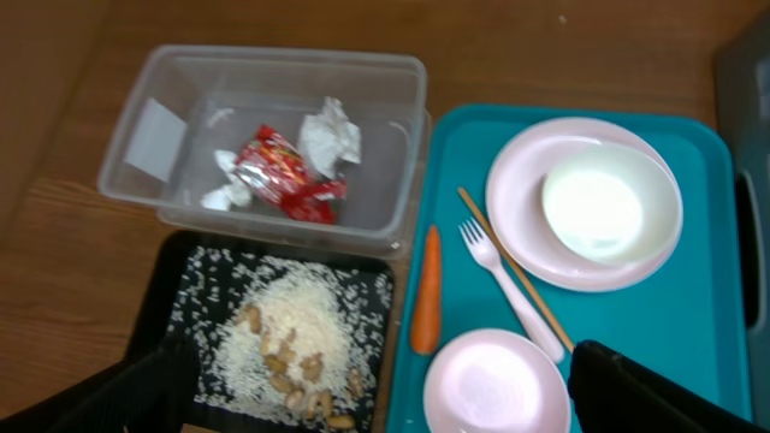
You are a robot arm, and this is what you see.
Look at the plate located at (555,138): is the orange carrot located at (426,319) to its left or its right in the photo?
Left
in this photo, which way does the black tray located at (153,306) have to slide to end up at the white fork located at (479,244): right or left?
Right
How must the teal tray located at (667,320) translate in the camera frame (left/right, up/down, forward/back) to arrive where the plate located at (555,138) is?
Left: 8.1 centimeters, then up: 18.4 centimeters, then forward: 6.1 centimeters
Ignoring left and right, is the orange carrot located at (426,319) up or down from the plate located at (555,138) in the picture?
Down
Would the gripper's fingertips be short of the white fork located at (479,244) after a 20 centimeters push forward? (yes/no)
Yes
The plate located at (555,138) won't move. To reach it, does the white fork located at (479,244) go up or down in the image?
Up
